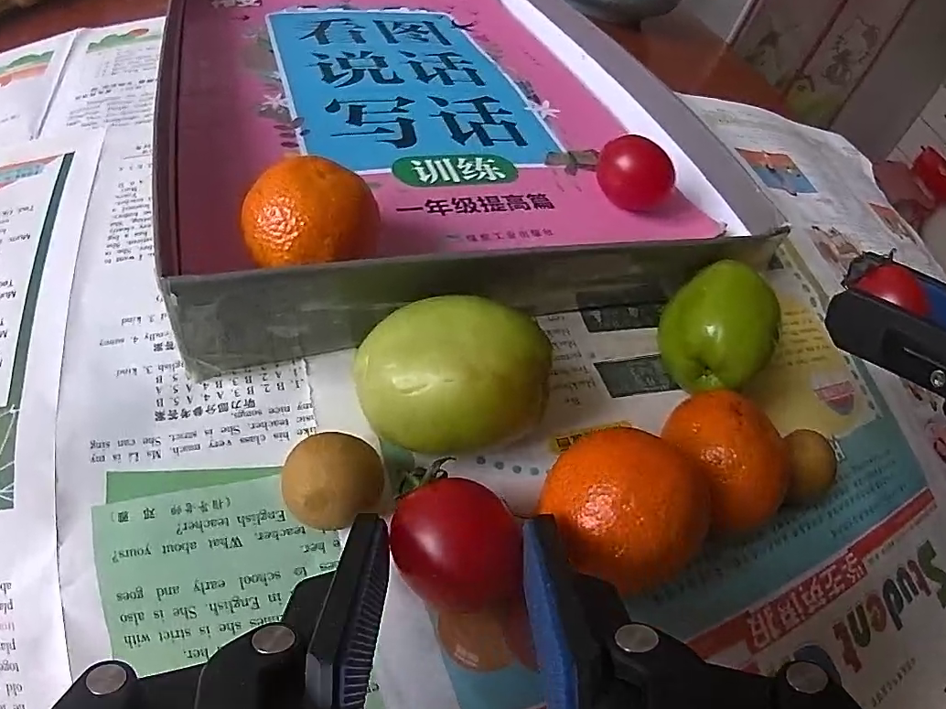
Pulled directly away from the camera, would the red tomato at pixel column 634, row 167 lead the way ahead of the small brown fruit at pixel column 329, row 473?
yes
A robot must accept the correct claim about distance to the camera. Which does it accept: the red tomato at pixel column 634, row 167 is nearer or the small brown fruit at pixel column 329, row 473 is nearer?
the small brown fruit is nearer
From the camera's view, is it untrue that the small brown fruit at pixel column 329, row 473 is not to the right of the orange at pixel column 624, row 498?
no
Is the red tomato at pixel column 634, row 167 neither left of the centre nor in the exact middle of the photo?
yes
Reading the image from left to right, which do you come to first, the small brown fruit at pixel column 329, row 473 or the orange at pixel column 624, row 498?
the small brown fruit
